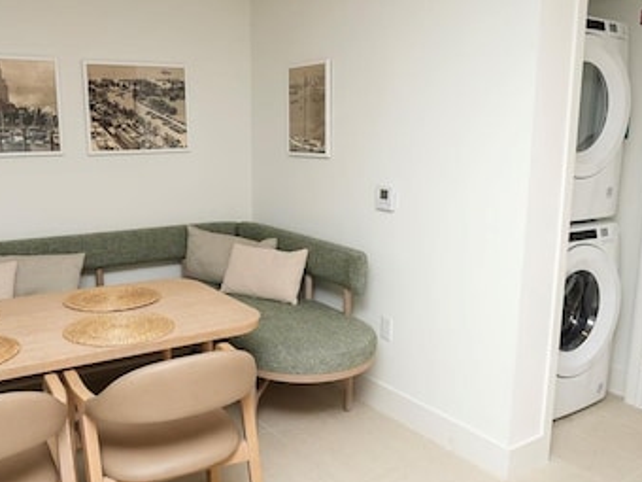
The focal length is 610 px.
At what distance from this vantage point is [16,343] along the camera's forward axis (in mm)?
2018

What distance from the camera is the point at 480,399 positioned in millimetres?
2660

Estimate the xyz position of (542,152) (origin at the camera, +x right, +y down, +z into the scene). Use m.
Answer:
(0.86, -0.34, 2.38)

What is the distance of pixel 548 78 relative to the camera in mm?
2329

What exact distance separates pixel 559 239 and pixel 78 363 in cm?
190

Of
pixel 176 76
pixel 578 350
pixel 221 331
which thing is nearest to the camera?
pixel 221 331

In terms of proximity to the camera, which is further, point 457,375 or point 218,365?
point 457,375

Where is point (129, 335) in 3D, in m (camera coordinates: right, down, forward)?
(-0.66, 0.32, 2.09)

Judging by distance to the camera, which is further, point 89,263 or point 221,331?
point 89,263

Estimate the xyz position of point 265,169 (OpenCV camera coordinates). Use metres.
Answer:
(-0.37, -0.47, 4.03)

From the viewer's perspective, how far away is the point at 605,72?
9.53 ft

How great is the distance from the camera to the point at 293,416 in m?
3.12

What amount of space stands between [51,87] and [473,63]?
2.30 meters

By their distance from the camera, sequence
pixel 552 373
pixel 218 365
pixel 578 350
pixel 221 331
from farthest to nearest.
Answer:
1. pixel 578 350
2. pixel 552 373
3. pixel 221 331
4. pixel 218 365

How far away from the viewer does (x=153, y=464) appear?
6.04ft

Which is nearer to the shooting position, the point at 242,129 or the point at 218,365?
the point at 218,365

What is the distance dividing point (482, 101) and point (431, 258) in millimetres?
744

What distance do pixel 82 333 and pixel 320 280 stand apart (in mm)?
1672

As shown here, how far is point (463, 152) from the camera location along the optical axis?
262 centimetres

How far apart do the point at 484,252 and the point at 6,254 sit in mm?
2455

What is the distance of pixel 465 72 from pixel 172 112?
1.99 metres

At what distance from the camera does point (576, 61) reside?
239 cm

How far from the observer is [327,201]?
11.4 ft
